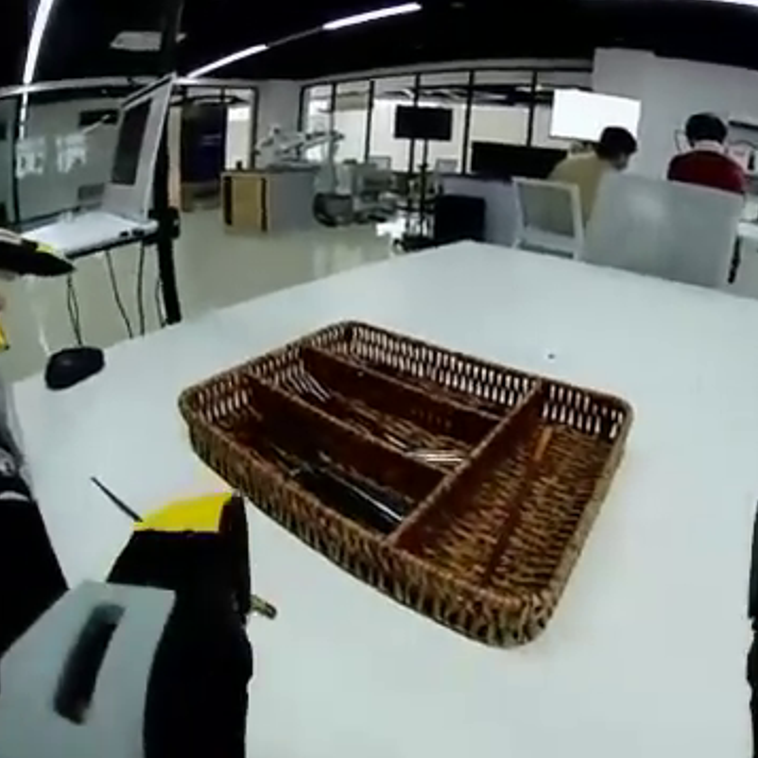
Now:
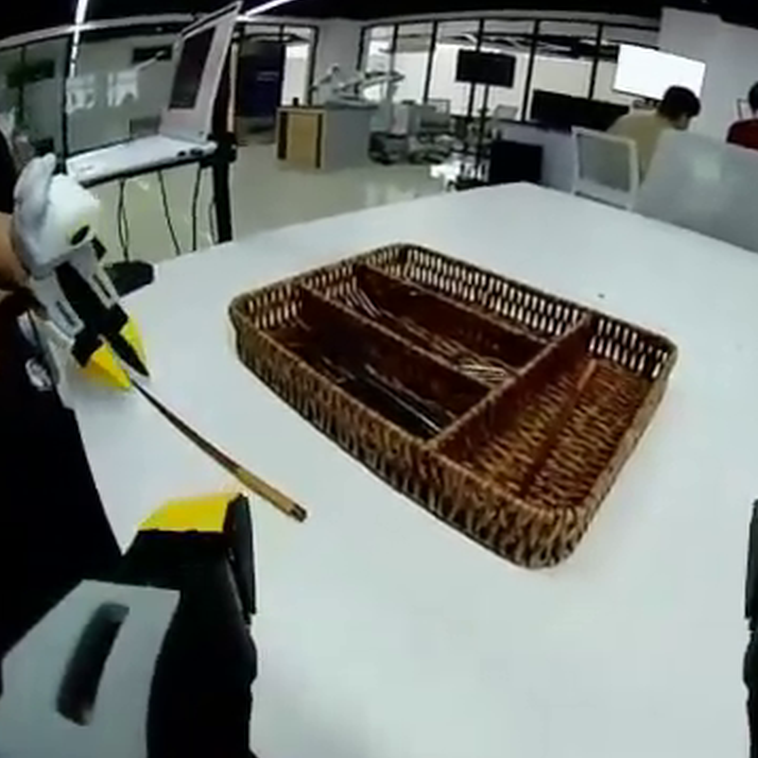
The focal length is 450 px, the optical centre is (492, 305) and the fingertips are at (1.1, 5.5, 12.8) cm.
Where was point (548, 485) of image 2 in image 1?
[514, 563]
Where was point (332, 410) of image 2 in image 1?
[289, 506]
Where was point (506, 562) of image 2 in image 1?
[478, 644]
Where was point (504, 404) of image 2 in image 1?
[460, 487]
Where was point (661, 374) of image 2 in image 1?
[618, 436]
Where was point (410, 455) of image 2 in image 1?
[371, 551]
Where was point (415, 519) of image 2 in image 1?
[382, 609]
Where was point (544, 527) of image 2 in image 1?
[512, 613]
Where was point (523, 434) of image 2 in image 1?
[483, 513]
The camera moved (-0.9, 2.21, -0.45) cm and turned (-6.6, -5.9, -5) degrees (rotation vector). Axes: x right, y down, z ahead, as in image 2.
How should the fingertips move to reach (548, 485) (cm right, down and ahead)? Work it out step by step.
Match in image 1: (514, 563)
Lens distortion: too large to triangulate
Estimated depth ≈ 29.1 cm
Right of the camera ≈ 3.9 cm
Down from the camera ≈ 12.4 cm
From the fingertips = (right, down, depth) - fingertips = (3.9, 12.4, 29.1) - (1.1, 5.5, 12.8) = (2.8, 6.9, 16.3) cm
Between the fingers? no
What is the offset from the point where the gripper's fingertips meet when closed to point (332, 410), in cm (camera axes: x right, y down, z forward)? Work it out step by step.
Match in image 1: (289, 506)
Lens distortion: too large to triangulate
Estimated depth ≈ 29.6 cm
Right of the camera ≈ -11.3 cm
Down from the camera ≈ 7.4 cm
From the fingertips = (right, down, depth) - fingertips = (-11.3, 7.4, 29.6) - (1.1, 5.5, 12.8) = (-12.4, 1.9, 16.8) cm
Between the fingers? no
